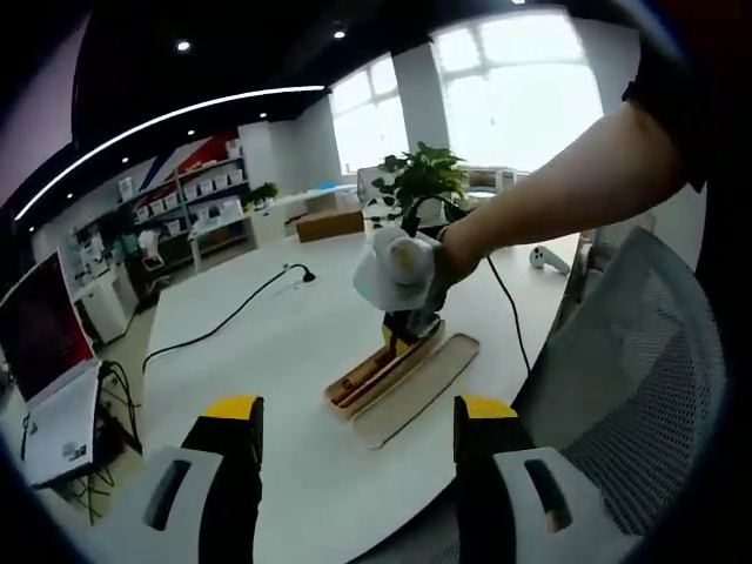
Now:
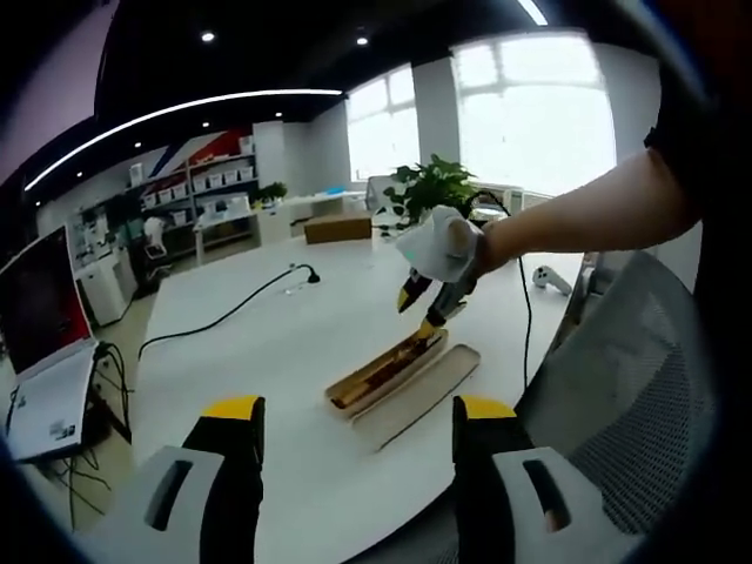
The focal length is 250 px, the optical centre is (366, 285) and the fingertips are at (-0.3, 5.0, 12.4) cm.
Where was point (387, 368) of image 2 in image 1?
[385, 363]
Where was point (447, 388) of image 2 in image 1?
[447, 380]
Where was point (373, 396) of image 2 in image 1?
[372, 393]
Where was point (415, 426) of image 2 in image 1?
[416, 421]
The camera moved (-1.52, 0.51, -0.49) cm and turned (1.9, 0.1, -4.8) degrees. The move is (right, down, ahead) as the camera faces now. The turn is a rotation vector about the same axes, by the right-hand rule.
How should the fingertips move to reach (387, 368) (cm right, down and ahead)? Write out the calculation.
In image 1: (385, 363)
Lens distortion: small
Corrected for the turn = (385, 363) rotated by (-1.9, -0.1, 4.8) degrees = (378, 373)
Shift in x = 378 - 387 = -9 px, too small to triangulate
Depth ≈ 37.7 cm
Right of the camera ≈ 3.2 cm
Down from the camera ≈ 13.1 cm
From the fingertips = (right, down, depth) - fingertips = (3.2, 13.1, 37.7) - (-0.3, 5.0, 12.4) = (3.5, 8.1, 25.3) cm
If I closed now, would that point be between the fingertips? no
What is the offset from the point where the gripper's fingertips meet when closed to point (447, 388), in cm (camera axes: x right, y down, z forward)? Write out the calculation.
In image 1: (447, 380)
Lens distortion: small
Corrected for the turn = (447, 380) rotated by (-1.9, -0.1, 4.8) degrees = (439, 396)
Shift in x = 439 - 447 = -8 px, too small to triangulate
Depth ≈ 33.7 cm
Right of the camera ≈ 12.1 cm
Down from the camera ≈ 15.4 cm
From the fingertips = (right, down, depth) - fingertips = (12.1, 15.4, 33.7) - (-0.3, 5.0, 12.4) = (12.4, 10.4, 21.3) cm
If I closed now, would that point be between the fingertips? no
